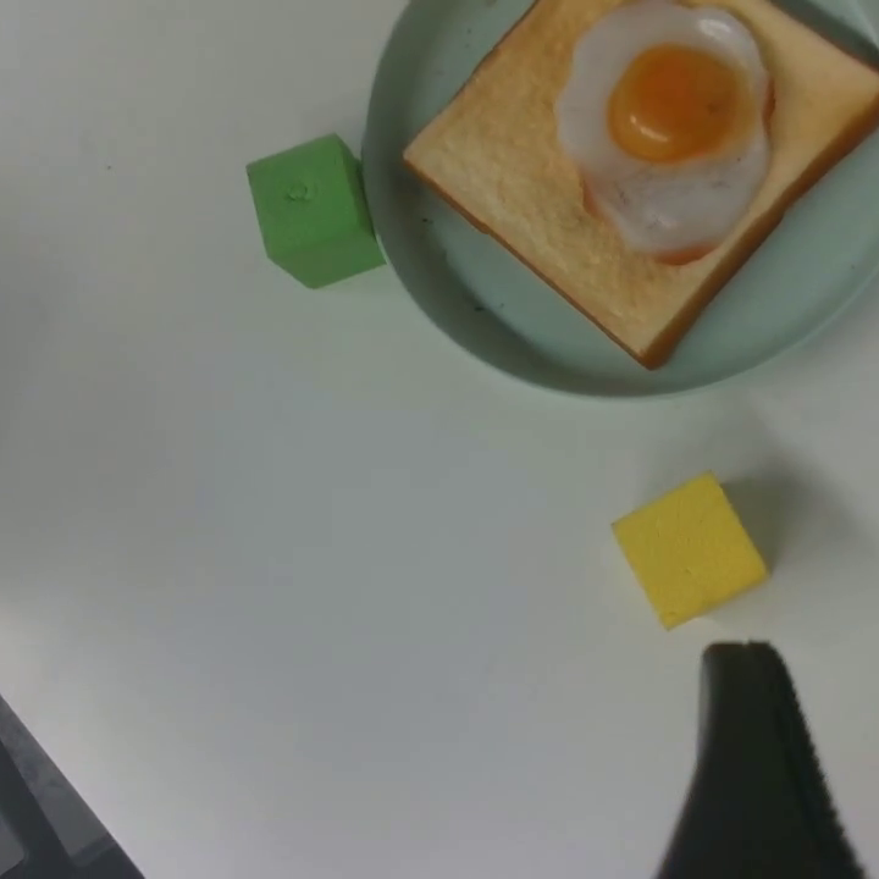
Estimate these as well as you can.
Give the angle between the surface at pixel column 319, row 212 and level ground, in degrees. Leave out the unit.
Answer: 0
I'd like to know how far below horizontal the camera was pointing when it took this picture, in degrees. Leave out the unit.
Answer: 69
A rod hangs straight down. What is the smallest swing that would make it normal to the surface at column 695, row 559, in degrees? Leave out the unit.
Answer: 1
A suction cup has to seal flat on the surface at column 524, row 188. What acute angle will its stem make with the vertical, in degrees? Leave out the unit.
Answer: 0
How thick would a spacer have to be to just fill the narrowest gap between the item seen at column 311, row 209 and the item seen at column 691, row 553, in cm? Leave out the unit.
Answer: 13.0
